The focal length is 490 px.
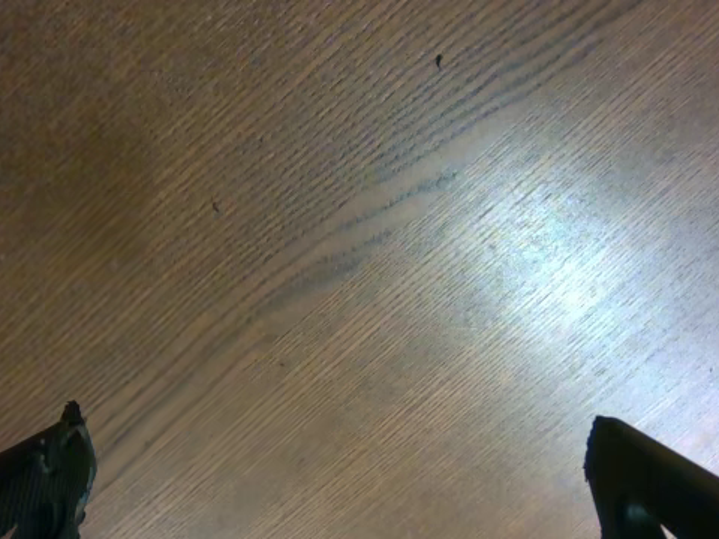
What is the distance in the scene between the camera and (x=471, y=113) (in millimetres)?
186

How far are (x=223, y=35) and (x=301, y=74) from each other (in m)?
0.028

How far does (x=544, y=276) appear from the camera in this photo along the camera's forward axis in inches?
8.71

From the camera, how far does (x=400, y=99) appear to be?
0.579 feet

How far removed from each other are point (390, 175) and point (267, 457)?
13.0cm

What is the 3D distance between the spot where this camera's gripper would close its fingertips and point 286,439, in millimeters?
123

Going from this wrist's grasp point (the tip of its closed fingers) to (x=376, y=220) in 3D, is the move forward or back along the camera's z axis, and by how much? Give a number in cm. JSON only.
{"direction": "forward", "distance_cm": 9.4}

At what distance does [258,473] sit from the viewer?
8.26 inches

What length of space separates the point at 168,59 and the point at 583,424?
0.255 metres

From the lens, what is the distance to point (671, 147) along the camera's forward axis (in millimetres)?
219

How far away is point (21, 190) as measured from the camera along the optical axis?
149mm

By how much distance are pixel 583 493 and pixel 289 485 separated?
171mm

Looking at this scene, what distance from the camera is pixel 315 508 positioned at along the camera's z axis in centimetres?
22.5

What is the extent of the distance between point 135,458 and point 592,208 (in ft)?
0.718

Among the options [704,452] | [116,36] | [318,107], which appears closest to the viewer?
[116,36]

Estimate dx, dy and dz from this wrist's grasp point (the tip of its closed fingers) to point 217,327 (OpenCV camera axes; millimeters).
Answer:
(-48, -12, 88)

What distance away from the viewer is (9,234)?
0.151 metres

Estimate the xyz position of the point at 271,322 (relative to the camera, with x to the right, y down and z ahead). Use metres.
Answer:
(-0.035, 0.021, 0.189)

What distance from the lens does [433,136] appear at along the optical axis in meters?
0.185

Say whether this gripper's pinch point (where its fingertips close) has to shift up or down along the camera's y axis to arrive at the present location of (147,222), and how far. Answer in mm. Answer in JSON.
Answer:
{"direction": "up", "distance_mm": 51}

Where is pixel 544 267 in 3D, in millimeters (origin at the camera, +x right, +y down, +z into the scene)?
(81, -1, 220)

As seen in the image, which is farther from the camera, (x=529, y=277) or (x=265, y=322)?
(x=529, y=277)

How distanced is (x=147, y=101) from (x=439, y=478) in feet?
0.692

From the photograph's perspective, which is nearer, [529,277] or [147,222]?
[147,222]

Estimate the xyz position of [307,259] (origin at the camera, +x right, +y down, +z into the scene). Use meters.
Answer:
(-0.020, -0.004, 0.185)

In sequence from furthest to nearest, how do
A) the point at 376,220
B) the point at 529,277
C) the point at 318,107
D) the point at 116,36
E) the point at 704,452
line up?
the point at 704,452 > the point at 529,277 > the point at 376,220 > the point at 318,107 > the point at 116,36

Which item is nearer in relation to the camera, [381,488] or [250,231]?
[250,231]
